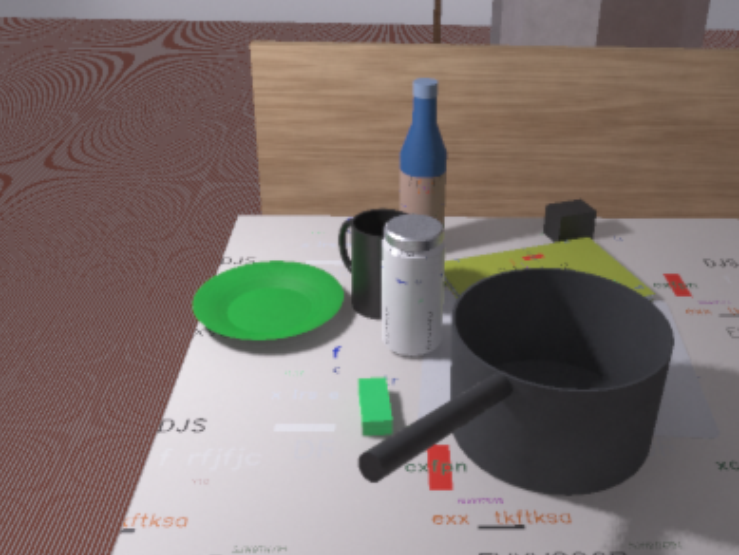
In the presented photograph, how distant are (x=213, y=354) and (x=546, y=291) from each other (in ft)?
1.19

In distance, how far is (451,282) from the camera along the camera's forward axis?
1007 millimetres

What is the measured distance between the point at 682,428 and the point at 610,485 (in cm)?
11.9

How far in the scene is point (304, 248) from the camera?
110.8 centimetres

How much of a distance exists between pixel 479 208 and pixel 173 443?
2.718 ft

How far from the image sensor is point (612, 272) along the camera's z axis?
3.359 feet

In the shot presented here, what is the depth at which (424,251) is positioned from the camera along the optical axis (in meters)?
0.83

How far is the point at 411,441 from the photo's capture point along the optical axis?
1.889ft

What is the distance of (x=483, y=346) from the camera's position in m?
0.85

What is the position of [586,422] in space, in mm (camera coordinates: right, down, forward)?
(178, 120, 672)

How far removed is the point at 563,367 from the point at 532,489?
182mm

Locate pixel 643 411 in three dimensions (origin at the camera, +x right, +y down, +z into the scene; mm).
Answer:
(232, 114, 690)

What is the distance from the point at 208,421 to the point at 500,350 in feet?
0.99

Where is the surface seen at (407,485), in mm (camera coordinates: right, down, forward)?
(34, 182, 731)

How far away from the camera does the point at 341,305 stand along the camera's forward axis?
0.95 meters

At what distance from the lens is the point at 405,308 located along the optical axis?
0.86 m

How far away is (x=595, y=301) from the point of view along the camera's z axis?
82.2 cm
